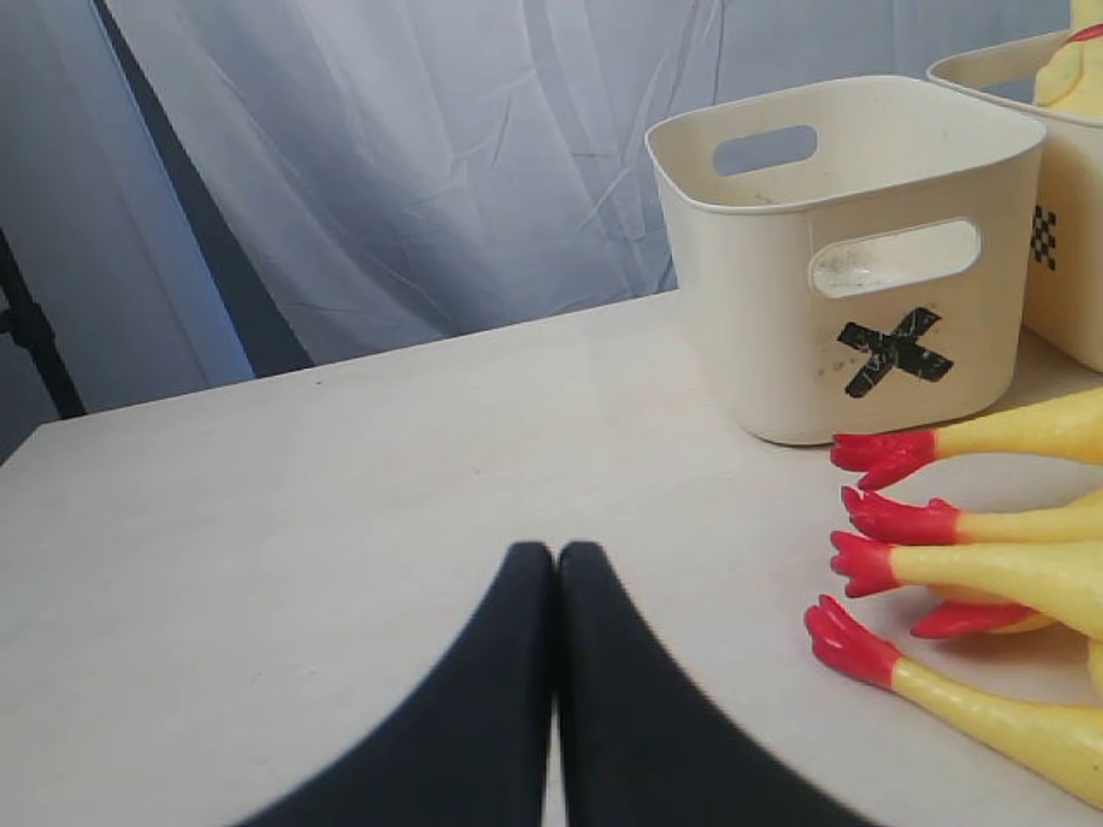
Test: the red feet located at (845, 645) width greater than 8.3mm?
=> Yep
